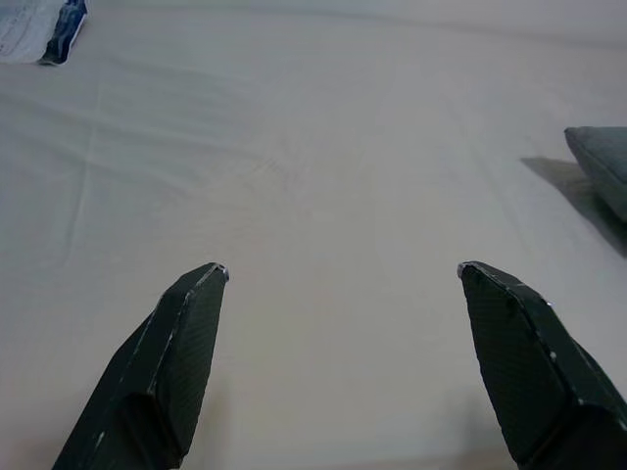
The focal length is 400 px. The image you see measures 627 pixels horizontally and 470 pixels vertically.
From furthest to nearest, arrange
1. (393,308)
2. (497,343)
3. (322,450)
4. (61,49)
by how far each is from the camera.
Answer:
(61,49)
(393,308)
(322,450)
(497,343)

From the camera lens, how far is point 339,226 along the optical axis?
1.420ft

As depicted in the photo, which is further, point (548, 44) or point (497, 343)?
point (548, 44)

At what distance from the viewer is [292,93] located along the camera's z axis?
604 mm

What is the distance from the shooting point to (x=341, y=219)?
440 millimetres

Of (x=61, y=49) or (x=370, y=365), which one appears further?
(x=61, y=49)

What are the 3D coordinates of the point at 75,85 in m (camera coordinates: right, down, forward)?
(-0.351, -0.217, 0.583)

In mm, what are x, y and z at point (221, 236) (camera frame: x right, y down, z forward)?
(-97, 3, 414)

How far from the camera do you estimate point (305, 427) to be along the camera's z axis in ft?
0.998

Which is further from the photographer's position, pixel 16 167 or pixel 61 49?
pixel 61 49

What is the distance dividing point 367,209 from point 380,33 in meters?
0.525

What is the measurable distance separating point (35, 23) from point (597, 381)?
2.845 ft

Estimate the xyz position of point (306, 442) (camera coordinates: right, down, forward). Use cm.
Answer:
(-0.7, 15.7, 29.8)

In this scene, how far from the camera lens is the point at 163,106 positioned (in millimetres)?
559

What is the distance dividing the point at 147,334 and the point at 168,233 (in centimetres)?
36.0

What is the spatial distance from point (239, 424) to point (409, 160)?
0.377 meters

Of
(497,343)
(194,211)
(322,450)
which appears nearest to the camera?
(497,343)

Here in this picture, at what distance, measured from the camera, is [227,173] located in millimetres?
475

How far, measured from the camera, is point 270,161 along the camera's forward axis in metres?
0.494

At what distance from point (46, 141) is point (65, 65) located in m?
0.185

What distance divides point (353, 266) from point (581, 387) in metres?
0.335

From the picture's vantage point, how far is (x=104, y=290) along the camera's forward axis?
1.219ft

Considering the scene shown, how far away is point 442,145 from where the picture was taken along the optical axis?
558 millimetres
